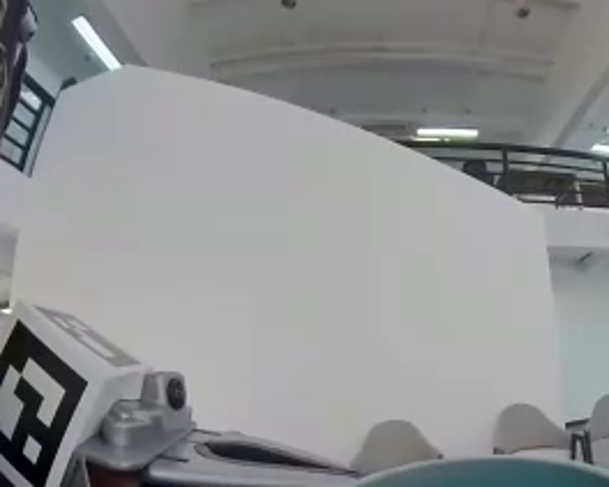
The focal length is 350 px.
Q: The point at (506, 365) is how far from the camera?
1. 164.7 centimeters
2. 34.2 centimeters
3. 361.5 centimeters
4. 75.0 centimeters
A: 1. 164.7 centimeters
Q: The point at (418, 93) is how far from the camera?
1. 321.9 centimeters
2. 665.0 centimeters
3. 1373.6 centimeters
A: 2. 665.0 centimeters
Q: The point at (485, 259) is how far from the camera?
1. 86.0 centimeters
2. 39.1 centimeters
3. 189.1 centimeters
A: 3. 189.1 centimeters
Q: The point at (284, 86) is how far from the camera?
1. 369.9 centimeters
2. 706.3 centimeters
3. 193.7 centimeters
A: 2. 706.3 centimeters
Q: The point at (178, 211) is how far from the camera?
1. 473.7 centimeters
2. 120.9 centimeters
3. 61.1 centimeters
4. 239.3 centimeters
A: 4. 239.3 centimeters
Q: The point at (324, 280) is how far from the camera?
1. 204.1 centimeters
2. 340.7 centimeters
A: 1. 204.1 centimeters
